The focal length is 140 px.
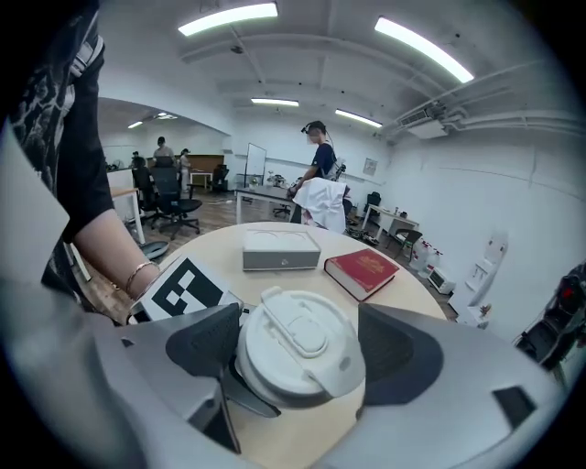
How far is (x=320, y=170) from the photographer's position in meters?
1.454

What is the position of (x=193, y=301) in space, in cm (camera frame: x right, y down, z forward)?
(-8.8, 5.6, 9.7)

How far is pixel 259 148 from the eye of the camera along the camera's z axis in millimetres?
3950

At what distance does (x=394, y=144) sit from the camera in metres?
3.731

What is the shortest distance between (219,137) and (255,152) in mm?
1671

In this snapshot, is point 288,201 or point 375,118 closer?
point 288,201

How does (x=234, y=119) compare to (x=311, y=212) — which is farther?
(x=234, y=119)

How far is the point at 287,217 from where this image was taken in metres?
3.507

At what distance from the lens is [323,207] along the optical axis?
1.211m

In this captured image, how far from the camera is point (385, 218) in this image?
3935 millimetres

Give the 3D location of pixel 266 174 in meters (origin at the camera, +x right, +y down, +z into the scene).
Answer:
(-1.060, -2.250, 4.743)

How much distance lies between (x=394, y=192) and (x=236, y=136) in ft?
18.803

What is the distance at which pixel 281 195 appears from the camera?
5.614 ft

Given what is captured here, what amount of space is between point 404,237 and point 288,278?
3.049 meters

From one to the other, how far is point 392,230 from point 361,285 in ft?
13.712

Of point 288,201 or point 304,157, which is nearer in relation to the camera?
point 288,201

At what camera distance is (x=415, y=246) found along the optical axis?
7.546 feet
